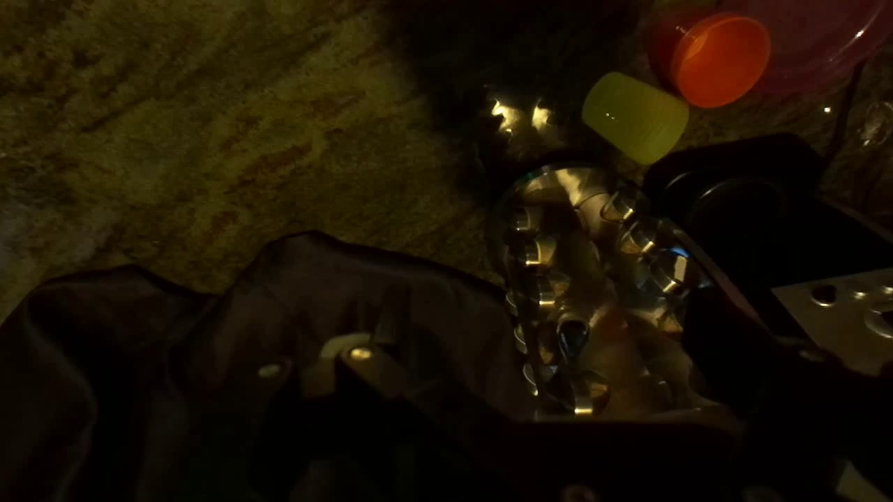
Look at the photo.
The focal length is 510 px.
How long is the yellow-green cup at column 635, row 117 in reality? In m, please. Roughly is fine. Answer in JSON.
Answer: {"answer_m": 0.10}
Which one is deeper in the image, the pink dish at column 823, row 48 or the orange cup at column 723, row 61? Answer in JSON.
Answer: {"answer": "pink dish"}
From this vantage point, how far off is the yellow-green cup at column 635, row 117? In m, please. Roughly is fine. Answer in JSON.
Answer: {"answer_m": 0.52}
